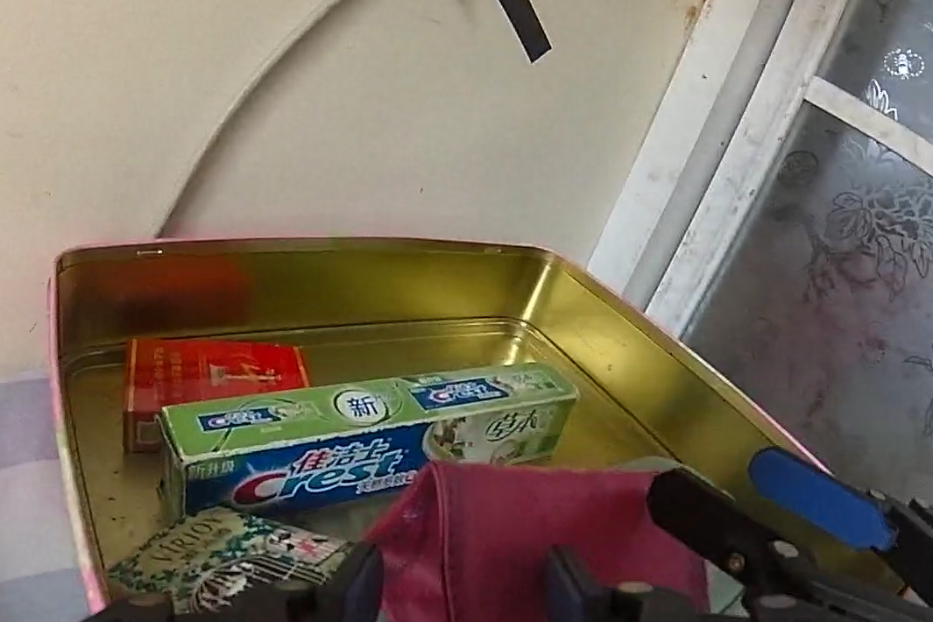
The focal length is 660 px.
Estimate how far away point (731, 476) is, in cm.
32.1
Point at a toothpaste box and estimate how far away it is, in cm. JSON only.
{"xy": [303, 448], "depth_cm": 23.6}
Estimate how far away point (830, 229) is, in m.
0.432
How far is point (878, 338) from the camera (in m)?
0.419
